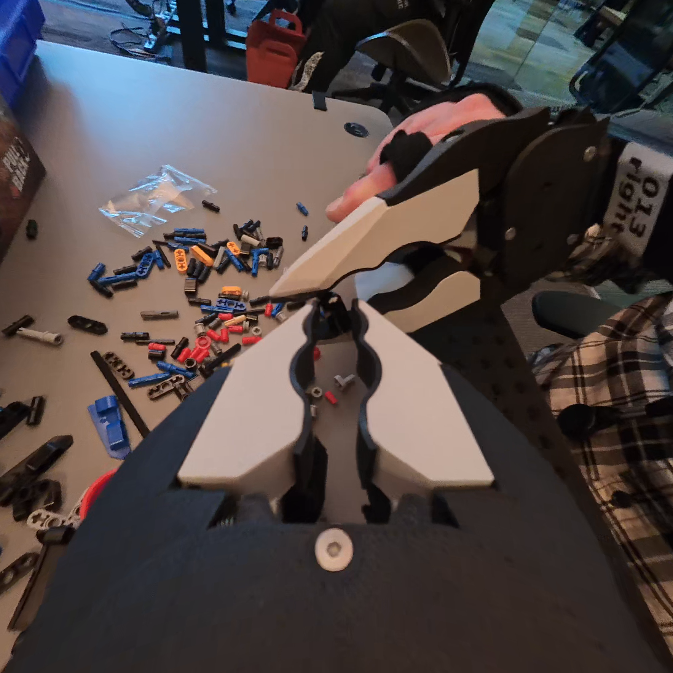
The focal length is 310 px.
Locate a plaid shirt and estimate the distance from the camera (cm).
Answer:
(624, 401), 23.8 cm

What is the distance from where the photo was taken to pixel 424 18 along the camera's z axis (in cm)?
140.8

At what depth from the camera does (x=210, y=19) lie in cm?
186.3

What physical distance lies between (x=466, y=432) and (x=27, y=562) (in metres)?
0.210

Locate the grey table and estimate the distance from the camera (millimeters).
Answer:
[169,129], 331 millimeters

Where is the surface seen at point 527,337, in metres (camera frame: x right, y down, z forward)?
(0.801, 0.007, 1.283)

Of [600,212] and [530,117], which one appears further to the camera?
[600,212]

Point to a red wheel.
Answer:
(97, 489)

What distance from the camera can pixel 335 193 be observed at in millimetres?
346

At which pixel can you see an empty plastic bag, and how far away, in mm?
[157,201], 258 mm

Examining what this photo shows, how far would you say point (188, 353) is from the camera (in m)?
0.211

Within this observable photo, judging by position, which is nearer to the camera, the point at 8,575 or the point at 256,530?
the point at 256,530

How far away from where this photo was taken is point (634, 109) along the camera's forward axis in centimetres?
13.9

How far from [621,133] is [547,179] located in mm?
33

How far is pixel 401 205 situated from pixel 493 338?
0.188 m

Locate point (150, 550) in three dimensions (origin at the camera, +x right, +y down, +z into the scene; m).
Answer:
(-0.032, 0.037, 0.053)

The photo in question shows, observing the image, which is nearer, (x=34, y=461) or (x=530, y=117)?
(x=530, y=117)

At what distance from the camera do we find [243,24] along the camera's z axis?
6.962 ft

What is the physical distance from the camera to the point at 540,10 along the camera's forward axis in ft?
11.541

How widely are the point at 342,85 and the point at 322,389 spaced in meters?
2.390

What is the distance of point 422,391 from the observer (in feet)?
0.278
